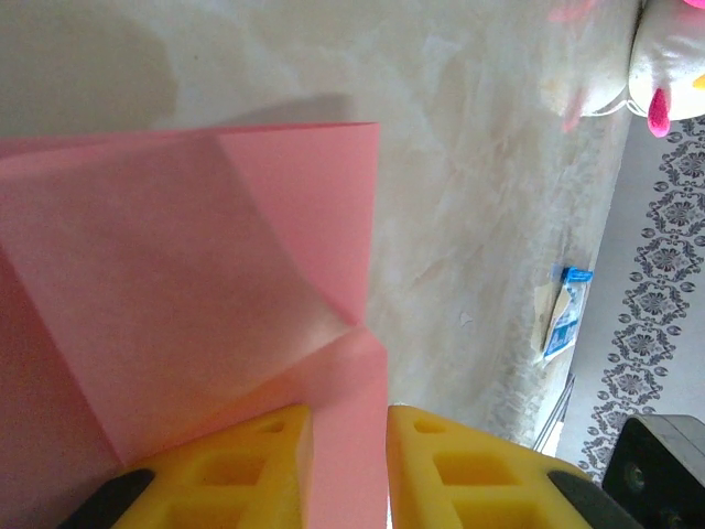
Weighing pixel <317, 41> against pixel <657, 147> for camera distance, the nearer is pixel <317, 41>.
Relative to the camera, pixel <195, 137> sits at a depth of 62 millimeters.
Pixel <703, 150> has a depth from the camera of 511 millimeters.
From where the picture was taken, pixel <372, 224> is about 107 millimeters away.
The 3D distance between pixel <195, 137> and pixel <703, 150> comes to 646 millimeters.
The z-distance from the camera to pixel <190, 25> is 59 millimeters.
The vector from pixel <639, 240> to pixel <657, 147> has a length of 118 millimeters.
